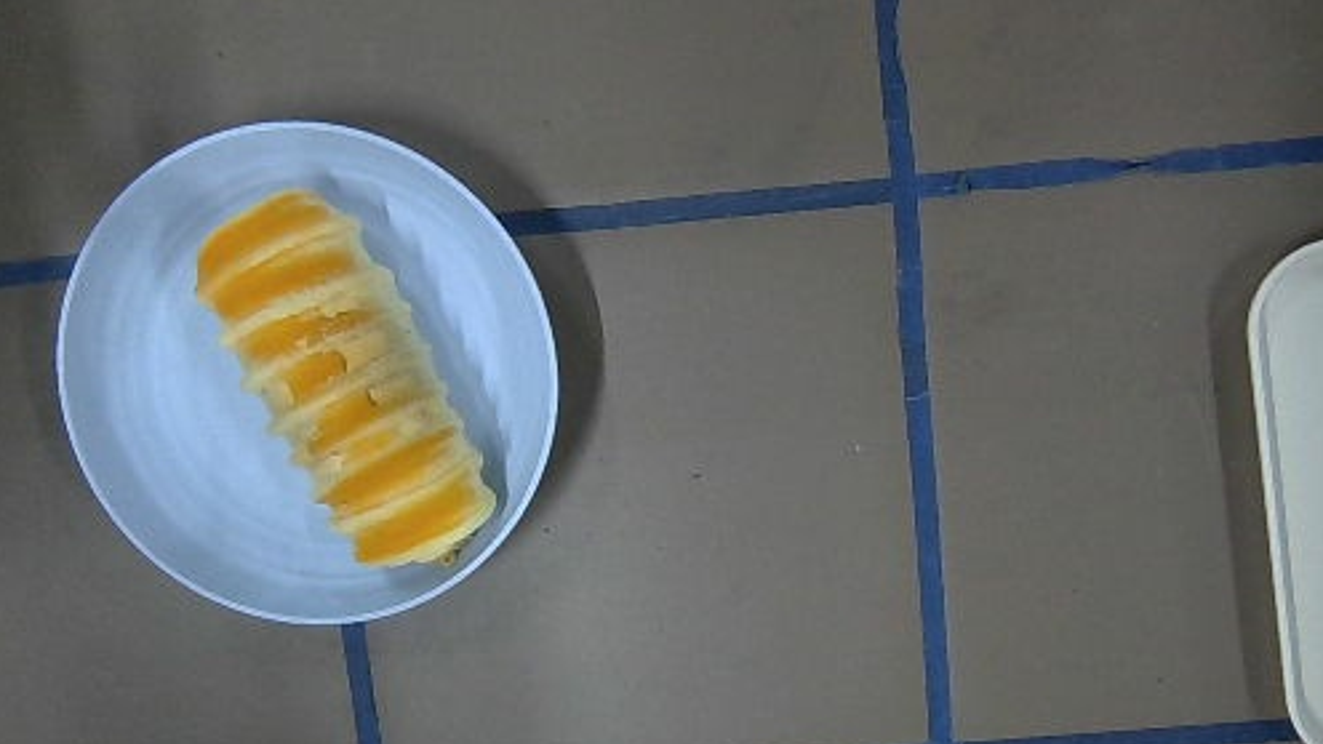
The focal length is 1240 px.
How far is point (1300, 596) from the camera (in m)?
0.514
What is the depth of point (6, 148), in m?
0.506
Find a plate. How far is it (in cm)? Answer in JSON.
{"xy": [182, 460], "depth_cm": 51.7}
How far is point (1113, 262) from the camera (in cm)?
49.8
